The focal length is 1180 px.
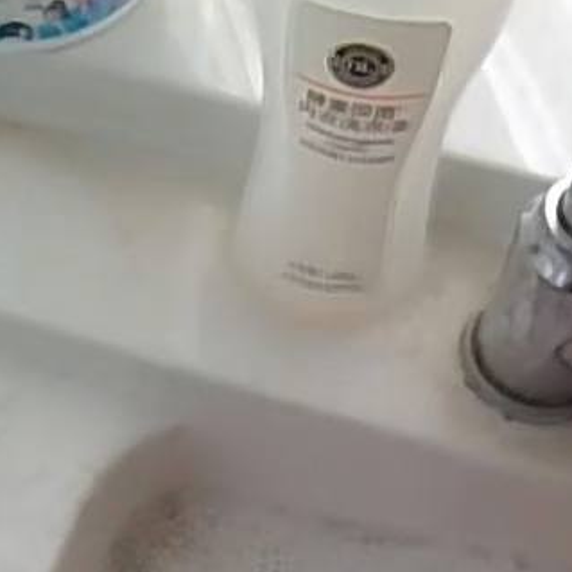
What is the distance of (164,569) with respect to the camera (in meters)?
0.423

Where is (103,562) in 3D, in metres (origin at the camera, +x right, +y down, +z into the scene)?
(-0.066, 0.099, 0.423)

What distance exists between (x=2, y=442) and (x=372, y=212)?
0.149 metres

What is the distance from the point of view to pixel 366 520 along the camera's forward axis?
0.438 meters

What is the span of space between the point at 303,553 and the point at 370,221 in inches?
5.12

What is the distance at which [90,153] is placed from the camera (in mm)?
446

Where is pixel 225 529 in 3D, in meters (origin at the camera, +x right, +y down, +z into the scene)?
(-0.022, 0.088, 0.430)

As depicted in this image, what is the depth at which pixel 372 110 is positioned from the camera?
1.029 feet

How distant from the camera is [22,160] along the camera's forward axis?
440mm

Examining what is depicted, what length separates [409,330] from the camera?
1.321 ft

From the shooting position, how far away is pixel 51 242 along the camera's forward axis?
423 mm

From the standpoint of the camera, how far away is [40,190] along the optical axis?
434mm

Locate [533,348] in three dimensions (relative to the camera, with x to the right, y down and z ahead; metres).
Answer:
(0.075, 0.019, 0.372)

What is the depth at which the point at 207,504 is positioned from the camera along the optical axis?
43.3 cm

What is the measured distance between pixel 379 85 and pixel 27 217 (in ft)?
0.563
